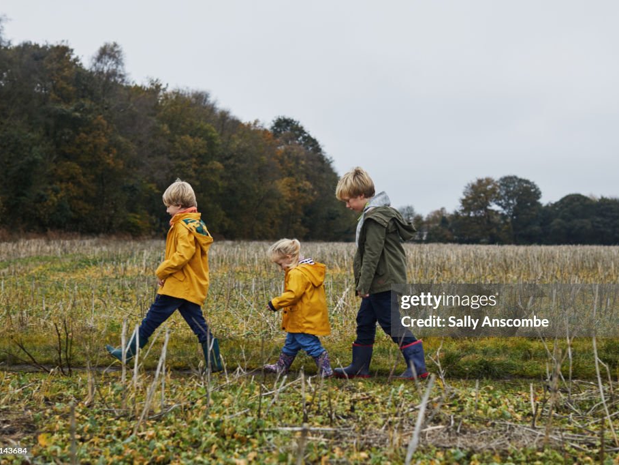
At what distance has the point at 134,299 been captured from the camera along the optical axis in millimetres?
9756

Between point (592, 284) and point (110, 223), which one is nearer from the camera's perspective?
point (592, 284)

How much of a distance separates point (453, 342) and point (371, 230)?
2.57 m

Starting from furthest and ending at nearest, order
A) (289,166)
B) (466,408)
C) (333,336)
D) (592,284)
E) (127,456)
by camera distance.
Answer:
(289,166), (592,284), (333,336), (466,408), (127,456)

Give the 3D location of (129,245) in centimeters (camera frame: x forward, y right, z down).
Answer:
(2566, -787, 58)

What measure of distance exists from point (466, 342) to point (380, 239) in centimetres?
259

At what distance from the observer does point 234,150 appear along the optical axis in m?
54.2

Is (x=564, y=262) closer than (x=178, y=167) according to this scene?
Yes

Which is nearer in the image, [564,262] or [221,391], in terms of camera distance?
[221,391]

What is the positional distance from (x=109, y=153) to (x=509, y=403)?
39201 millimetres

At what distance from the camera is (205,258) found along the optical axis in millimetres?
5834

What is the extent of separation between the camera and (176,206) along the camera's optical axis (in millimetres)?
5738

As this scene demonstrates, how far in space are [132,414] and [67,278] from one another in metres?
9.87

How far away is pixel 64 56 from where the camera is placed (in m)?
40.1

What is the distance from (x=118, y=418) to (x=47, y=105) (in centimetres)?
3742

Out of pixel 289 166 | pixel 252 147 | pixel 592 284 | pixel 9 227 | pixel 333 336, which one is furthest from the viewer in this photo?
pixel 289 166

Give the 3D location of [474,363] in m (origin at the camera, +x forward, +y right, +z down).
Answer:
(6.06, 1.72, 1.36)

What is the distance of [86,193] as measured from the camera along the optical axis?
1606 inches

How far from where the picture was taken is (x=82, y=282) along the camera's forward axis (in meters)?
12.2

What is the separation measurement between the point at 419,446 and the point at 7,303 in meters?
6.42

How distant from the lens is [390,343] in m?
6.92

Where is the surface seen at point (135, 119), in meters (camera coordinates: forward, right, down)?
(42.83, -12.65, -8.21)

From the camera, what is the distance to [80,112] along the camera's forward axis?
38.1 m
